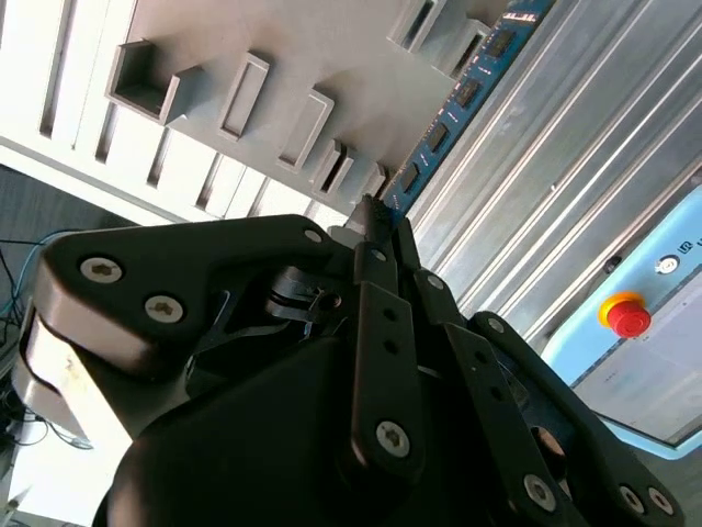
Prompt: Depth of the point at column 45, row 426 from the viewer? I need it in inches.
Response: I'd say 59.4 in.

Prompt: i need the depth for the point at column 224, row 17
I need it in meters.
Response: I'd say 0.272 m.

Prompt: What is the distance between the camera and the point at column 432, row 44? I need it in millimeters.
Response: 280 mm.

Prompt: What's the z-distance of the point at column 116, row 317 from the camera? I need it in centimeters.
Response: I'd say 6.9 cm.

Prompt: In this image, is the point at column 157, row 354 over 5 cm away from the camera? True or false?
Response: True.

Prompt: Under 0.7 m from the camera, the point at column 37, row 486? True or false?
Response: False.

